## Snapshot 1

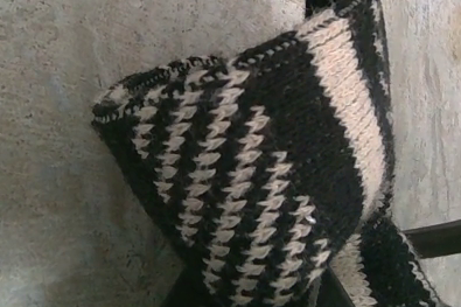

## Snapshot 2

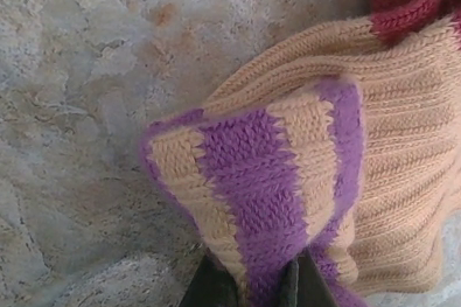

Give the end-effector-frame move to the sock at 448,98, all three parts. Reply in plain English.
For the jaws to reach the sock at 448,98, they need to travel 4.3 centimeters right, 2.7 centimeters up and 2.0 centimeters forward.
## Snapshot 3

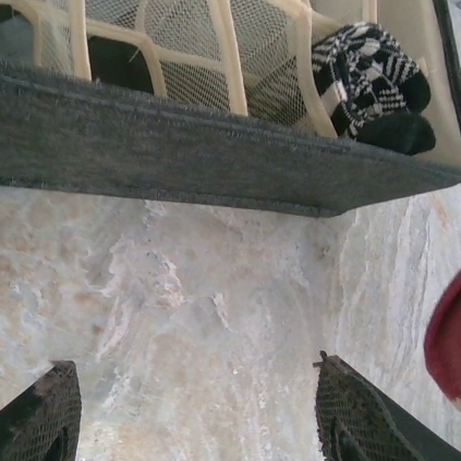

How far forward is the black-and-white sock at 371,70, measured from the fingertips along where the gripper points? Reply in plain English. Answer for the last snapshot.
Moving straight along its axis, the tool tip reaches the level of the black-and-white sock at 371,70 after 17.5 centimeters.
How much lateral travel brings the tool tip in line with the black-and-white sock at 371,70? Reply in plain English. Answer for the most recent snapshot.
The lateral move that lines the hand up with the black-and-white sock at 371,70 is 9.4 centimeters right.
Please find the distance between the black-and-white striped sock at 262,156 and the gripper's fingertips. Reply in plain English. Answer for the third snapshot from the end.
Straight-line range from the fingertips to the black-and-white striped sock at 262,156: 4.0 centimeters.
